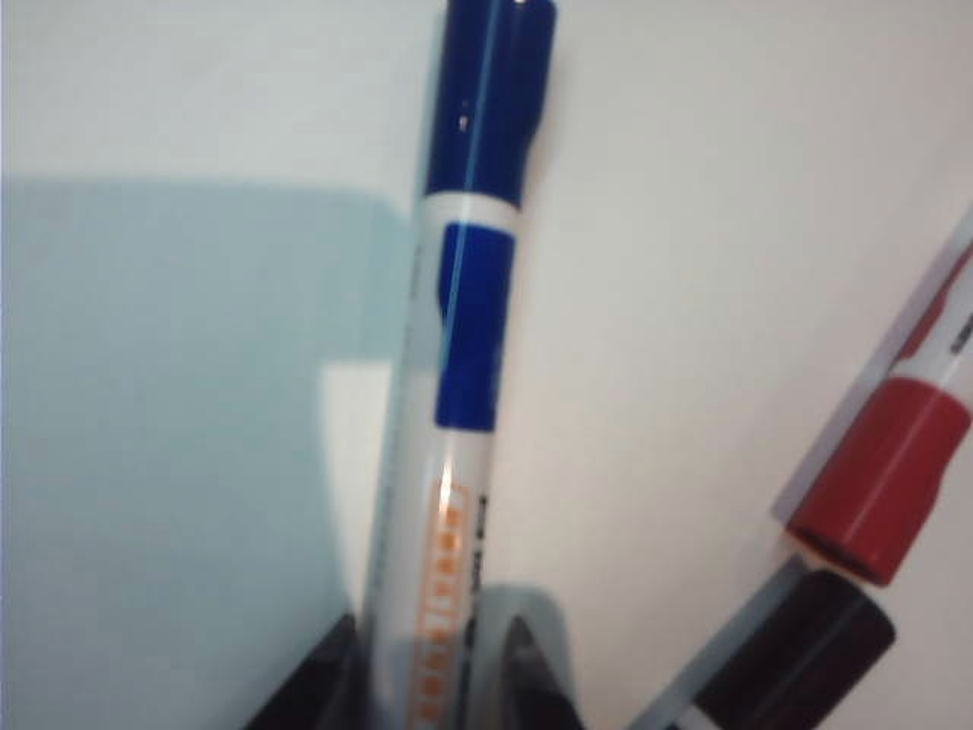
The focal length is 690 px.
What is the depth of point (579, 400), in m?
0.112
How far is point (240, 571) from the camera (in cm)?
10.1
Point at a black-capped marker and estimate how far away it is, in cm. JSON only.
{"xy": [792, 672], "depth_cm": 10.4}
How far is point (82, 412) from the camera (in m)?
0.097
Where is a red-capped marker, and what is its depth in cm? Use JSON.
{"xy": [862, 513], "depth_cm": 10.8}
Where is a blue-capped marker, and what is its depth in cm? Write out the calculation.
Location: (497, 38)
Edges: (406, 358), (498, 369)
Apparent size = √((498 - 406)² + (369 - 358)²) = 93 px
Real size ≈ 1.3 cm
Depth = focal length · real size / apparent size = 690 · 1.3 / 93 = 9.6 cm
